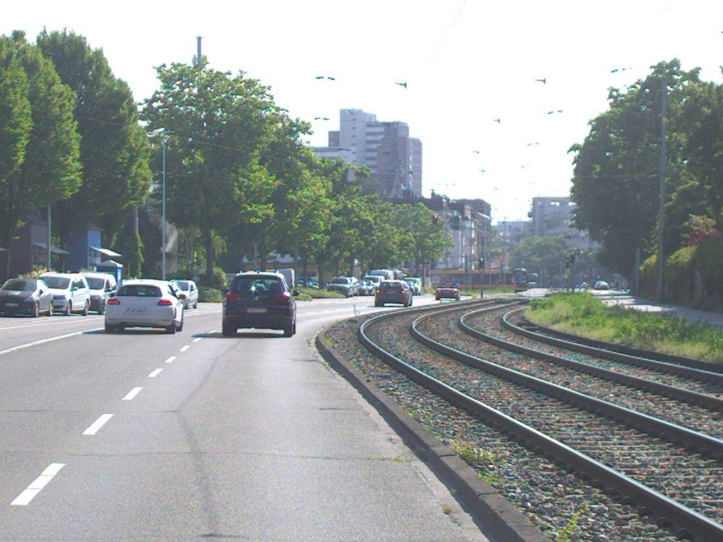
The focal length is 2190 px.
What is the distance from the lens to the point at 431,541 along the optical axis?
42.5 feet

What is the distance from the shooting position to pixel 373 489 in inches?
634

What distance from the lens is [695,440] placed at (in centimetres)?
2140

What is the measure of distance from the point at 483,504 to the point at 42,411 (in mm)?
9993

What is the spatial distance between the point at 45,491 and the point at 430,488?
2.87 metres

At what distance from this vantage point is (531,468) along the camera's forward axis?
18179 mm

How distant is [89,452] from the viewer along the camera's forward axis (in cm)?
1852

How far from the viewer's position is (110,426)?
2171 centimetres

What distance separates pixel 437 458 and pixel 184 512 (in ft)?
16.2

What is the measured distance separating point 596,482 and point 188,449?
4036mm

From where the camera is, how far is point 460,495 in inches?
622

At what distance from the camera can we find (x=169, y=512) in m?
14.2

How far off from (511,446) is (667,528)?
6.70 meters

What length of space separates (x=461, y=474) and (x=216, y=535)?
4.38 metres

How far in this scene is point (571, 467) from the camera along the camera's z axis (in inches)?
732

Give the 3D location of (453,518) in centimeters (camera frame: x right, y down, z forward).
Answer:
(60, 161, 1431)

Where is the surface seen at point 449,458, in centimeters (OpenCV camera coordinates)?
(73, 154, 1812)

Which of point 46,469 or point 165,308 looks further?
point 165,308

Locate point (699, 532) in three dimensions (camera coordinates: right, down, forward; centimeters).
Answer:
(211, 162, 1374)
